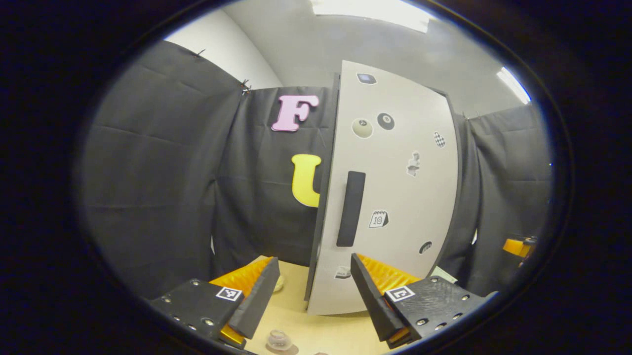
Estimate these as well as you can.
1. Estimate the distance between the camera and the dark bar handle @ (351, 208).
15 in
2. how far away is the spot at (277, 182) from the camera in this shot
36 in
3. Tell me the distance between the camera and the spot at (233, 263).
36 in
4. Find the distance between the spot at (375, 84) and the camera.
16 in
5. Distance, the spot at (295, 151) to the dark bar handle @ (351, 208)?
26 in
